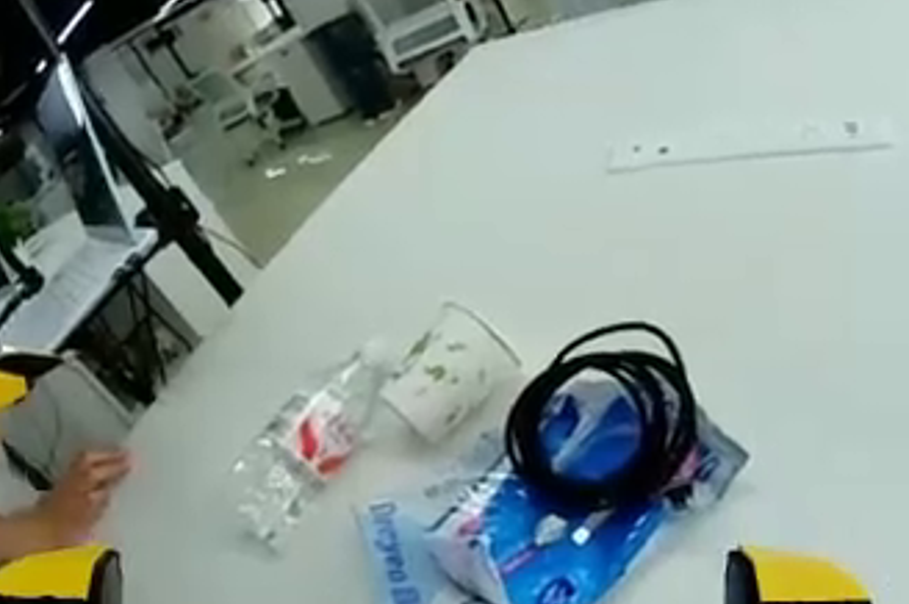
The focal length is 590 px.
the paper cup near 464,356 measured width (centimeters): 7.8
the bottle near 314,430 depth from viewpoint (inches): 15.7
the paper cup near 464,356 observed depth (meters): 0.373
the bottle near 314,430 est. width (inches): 2.3
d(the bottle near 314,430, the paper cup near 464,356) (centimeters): 11.9
